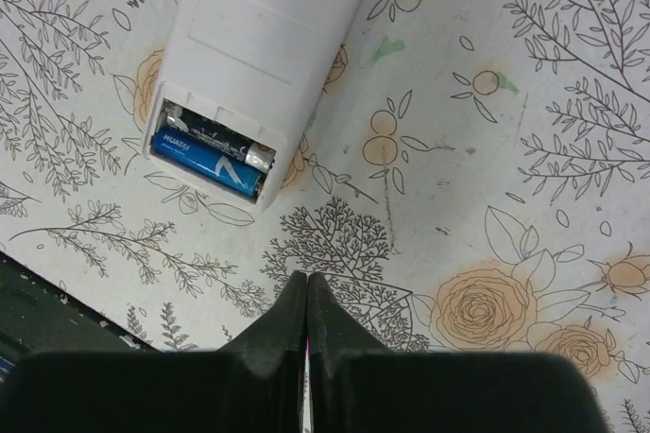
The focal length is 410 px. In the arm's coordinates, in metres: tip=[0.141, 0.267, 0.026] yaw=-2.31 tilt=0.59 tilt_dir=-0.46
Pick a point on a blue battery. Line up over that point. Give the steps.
Blue battery: pixel (177, 146)
Going straight down, the gripper lands at: (318, 258)
Error right in the picture ~ -0.050 m
Error up in the picture ~ 0.048 m
Picture right, in the arm's axes = (cos(yaw), sin(yaw)) = (cos(-2.31), sin(-2.31)) = (-0.674, -0.739)
Picture up, in the arm's axes = (-sin(yaw), cos(yaw)) = (0.739, -0.674)
Move = error right * picture right + error up * picture up = -0.050 * (-0.674, -0.739) + 0.048 * (0.739, -0.674) = (0.069, 0.005) m
Goal = tip + move = (0.141, 0.267) + (0.069, 0.005) = (0.210, 0.272) m
Distance to move = sqrt(0.069**2 + 0.005**2) = 0.069 m
Lined up before the move (within 0.02 m)? 0.069 >= 0.02, so no
